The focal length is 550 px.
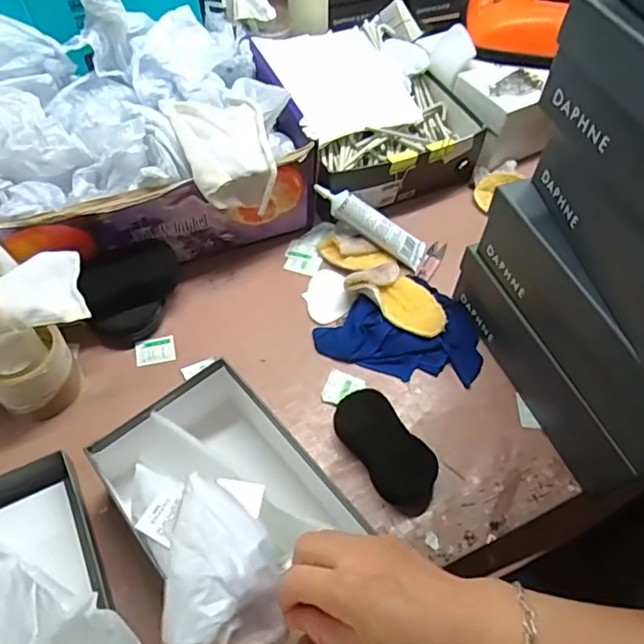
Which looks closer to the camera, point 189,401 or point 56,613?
point 56,613

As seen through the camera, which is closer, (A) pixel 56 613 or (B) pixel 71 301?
(A) pixel 56 613

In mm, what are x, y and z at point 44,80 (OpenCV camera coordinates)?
(-342, -296, 671)

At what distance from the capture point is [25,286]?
582mm

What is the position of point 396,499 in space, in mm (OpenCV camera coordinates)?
(76, 182, 558)

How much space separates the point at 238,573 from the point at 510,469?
0.35 m

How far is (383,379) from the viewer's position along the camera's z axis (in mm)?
652

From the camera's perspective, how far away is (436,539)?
540mm

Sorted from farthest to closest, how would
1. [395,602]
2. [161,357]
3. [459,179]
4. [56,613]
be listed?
[459,179], [161,357], [56,613], [395,602]

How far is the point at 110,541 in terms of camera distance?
54.2 cm

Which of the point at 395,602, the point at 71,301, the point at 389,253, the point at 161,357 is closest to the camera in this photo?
the point at 395,602

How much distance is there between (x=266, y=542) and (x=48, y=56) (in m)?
0.67

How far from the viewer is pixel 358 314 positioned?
67.6 centimetres

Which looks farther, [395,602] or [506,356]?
[506,356]

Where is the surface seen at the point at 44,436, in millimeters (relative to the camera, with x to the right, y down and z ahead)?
(-303, 125, 596)

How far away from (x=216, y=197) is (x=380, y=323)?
0.24 metres

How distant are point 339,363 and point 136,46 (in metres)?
0.48

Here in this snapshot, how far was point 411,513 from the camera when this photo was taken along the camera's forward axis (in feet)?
1.81

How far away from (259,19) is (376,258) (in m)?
0.43

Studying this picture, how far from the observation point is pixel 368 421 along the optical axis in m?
0.59

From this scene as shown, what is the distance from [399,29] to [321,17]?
0.16m

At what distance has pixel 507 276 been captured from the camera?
592mm

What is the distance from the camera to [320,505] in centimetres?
55.9
